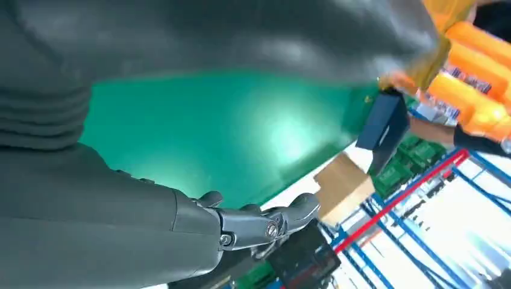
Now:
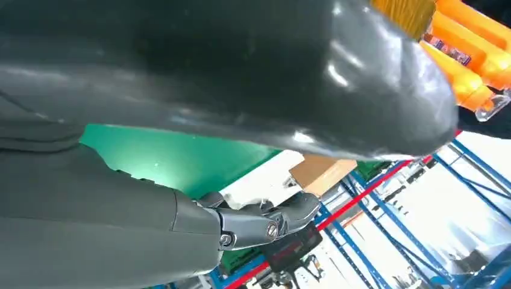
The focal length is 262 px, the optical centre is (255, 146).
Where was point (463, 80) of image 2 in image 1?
[484, 110]
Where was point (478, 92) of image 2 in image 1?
[502, 122]
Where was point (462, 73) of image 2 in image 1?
[483, 101]
